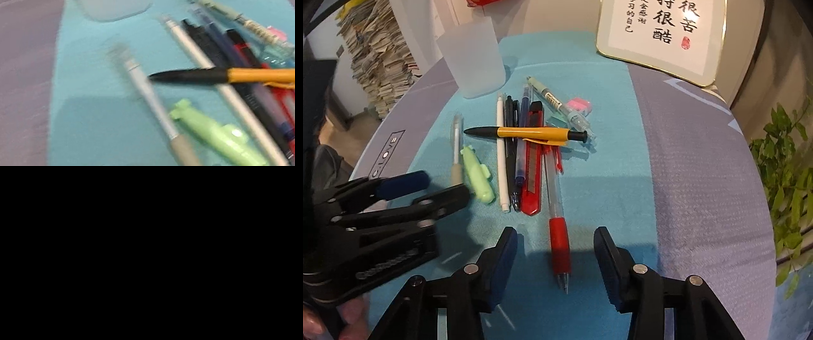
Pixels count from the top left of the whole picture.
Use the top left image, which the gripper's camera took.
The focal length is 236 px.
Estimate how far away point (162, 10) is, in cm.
19.7
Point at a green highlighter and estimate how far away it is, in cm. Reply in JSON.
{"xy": [218, 141], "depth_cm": 13.0}
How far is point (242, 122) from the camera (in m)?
0.148
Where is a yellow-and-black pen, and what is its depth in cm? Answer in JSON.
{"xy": [264, 75], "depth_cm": 14.6}
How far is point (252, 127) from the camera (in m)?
0.141
